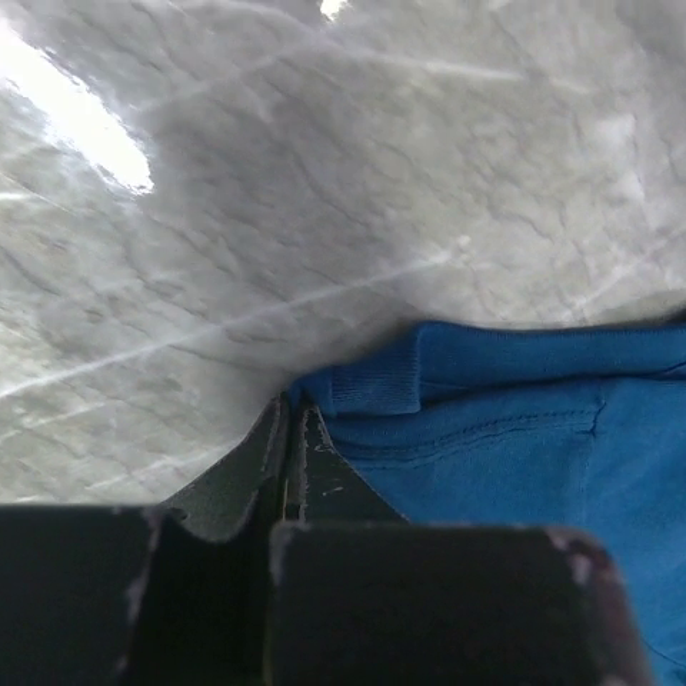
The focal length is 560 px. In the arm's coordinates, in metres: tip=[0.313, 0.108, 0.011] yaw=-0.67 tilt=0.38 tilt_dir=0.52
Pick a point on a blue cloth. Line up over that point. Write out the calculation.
Blue cloth: pixel (632, 436)
Going straight down, the gripper lands at: (294, 407)
Error right in the image: about 0.101 m
Error up in the image: about -0.017 m
Image right, in the arm's axes = (cos(yaw), sin(yaw)) = (cos(-0.67), sin(-0.67)) = (0.784, -0.621)
Image up, in the arm's axes = (-sin(yaw), cos(yaw)) = (0.621, 0.784)
Move = error right * image right + error up * image up = 0.101 * (0.784, -0.621) + (-0.017) * (0.621, 0.784) = (0.069, -0.076) m
Target = tip + move = (0.313, 0.108) + (0.069, -0.076) = (0.382, 0.032) m
Distance to move = sqrt(0.069^2 + (-0.076)^2) = 0.103 m
Lined up already (within 0.02 m)? 0.103 >= 0.02, so no
